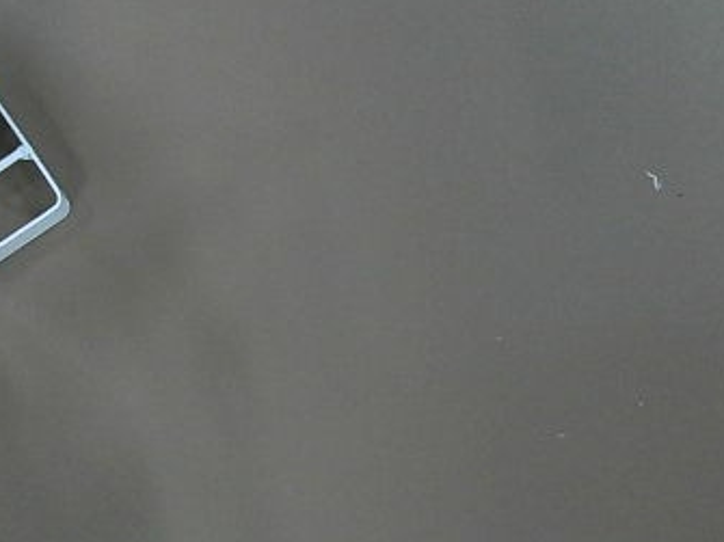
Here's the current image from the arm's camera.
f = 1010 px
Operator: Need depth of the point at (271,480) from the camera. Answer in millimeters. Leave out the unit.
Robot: 368
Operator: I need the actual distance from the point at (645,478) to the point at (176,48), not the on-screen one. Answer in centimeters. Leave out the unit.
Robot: 24.2
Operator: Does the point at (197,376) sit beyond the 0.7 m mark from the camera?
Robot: No
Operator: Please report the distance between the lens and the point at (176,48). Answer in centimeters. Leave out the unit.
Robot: 39.5
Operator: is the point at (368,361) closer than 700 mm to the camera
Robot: Yes
